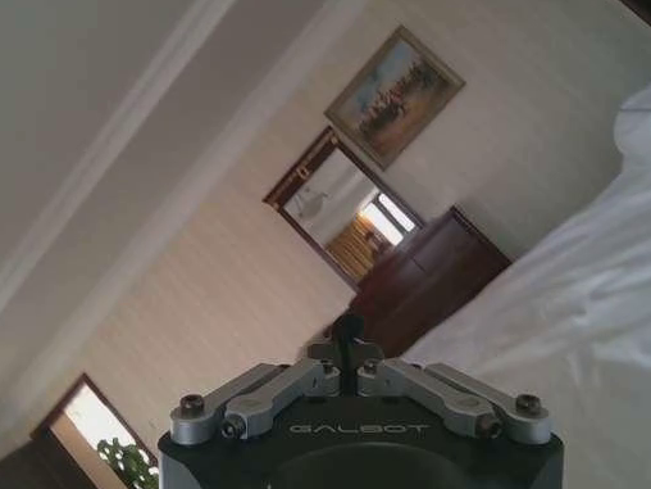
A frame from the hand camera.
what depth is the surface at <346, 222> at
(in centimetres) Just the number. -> 360.5
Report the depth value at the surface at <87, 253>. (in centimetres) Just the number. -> 355.3
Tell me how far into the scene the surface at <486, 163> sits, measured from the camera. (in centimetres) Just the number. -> 334.9
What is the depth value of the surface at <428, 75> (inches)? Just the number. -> 133.3
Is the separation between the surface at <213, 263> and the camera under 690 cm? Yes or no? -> yes
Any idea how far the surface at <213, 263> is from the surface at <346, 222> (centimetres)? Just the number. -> 114.0
